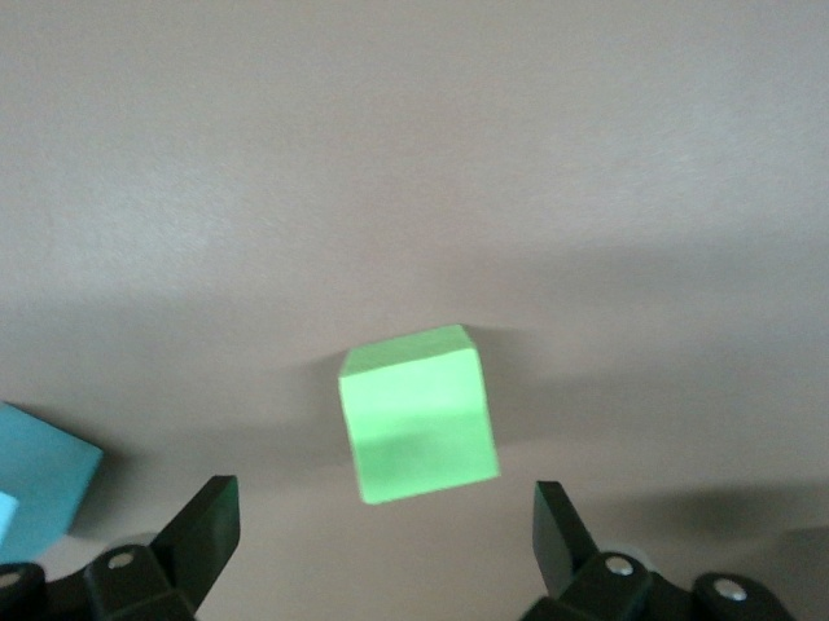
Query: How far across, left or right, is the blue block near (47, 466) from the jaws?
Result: left 17.2 cm
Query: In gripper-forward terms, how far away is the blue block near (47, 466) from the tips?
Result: 7.9 cm
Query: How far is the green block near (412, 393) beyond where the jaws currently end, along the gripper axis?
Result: 5.0 cm
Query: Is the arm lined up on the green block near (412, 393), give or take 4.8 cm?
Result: yep
